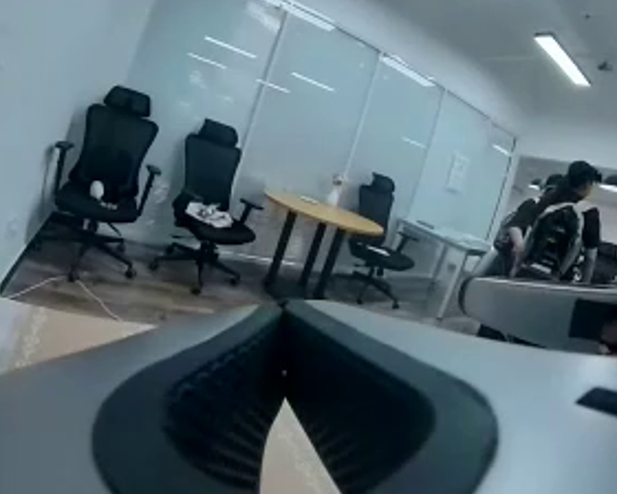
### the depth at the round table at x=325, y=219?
219.5 cm

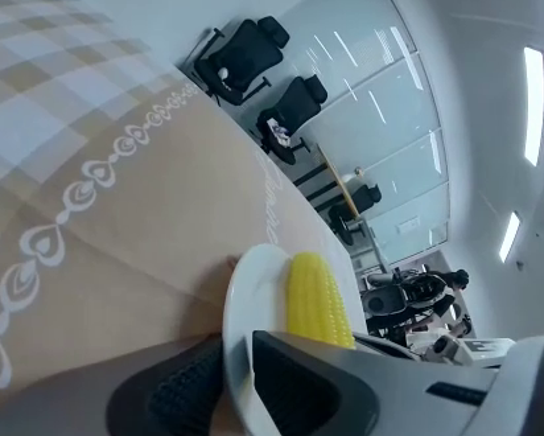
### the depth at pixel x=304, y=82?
192.6 cm

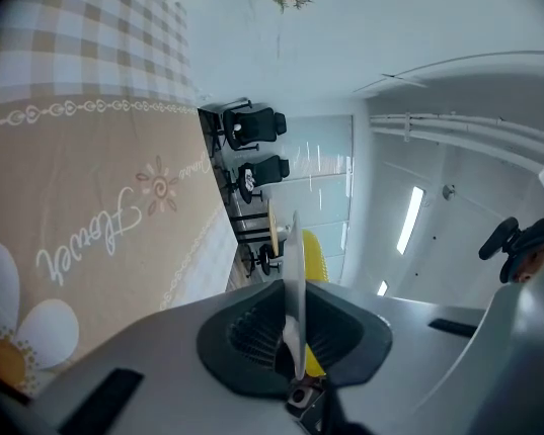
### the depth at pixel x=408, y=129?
133.2 cm

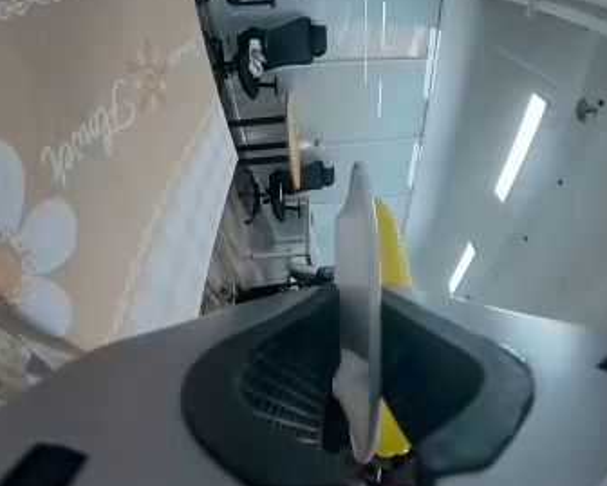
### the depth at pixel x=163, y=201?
42.4 cm

